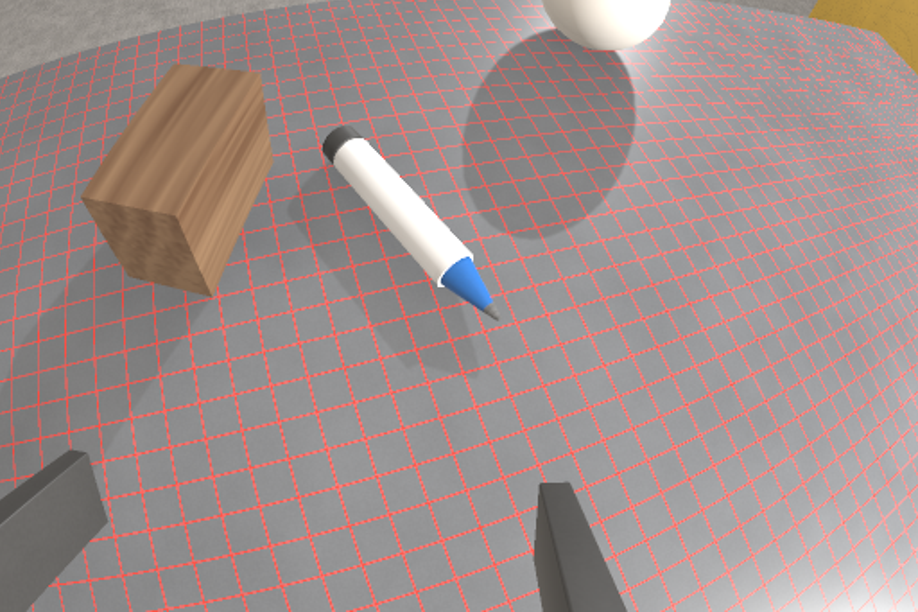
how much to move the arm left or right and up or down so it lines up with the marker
right by 1.3 cm / up by 4.5 cm
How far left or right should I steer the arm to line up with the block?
left by 4.4 cm
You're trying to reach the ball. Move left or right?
right
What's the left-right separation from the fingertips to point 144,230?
left by 5.7 cm
